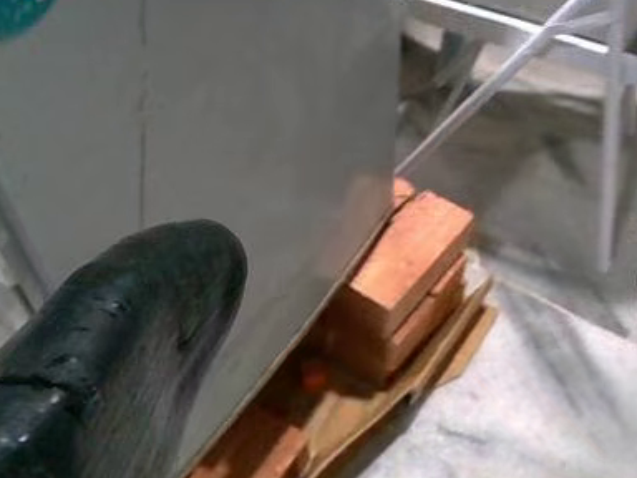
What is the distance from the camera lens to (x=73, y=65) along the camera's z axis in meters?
0.36

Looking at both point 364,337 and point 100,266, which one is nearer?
point 100,266

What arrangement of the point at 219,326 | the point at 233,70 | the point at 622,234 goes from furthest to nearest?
the point at 622,234 → the point at 233,70 → the point at 219,326

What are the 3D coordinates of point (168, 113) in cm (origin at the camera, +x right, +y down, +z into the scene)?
(-9.4, -8.0, 43.3)

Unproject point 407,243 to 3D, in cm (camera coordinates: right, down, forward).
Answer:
(11.5, 0.5, 85.7)

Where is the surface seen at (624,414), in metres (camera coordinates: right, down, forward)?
(0.417, 0.239, 0.882)

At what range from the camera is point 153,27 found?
0.39 m

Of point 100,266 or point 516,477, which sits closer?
point 100,266

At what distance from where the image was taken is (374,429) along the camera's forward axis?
2.898 feet

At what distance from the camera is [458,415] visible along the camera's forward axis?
896 millimetres

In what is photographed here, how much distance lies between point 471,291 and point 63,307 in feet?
3.19

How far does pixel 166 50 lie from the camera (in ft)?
1.35

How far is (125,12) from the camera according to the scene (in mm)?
373

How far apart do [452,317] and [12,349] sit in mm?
912

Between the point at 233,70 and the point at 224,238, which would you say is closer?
the point at 224,238

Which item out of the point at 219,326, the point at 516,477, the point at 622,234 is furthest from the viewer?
the point at 622,234

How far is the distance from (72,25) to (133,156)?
9.5 centimetres

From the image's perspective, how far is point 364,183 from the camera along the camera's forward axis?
76.6 centimetres

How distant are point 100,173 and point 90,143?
0.071 ft

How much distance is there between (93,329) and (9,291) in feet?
1.37

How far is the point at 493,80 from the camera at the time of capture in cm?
88.5

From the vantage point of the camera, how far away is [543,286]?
102.2cm

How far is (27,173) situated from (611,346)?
33.28 inches
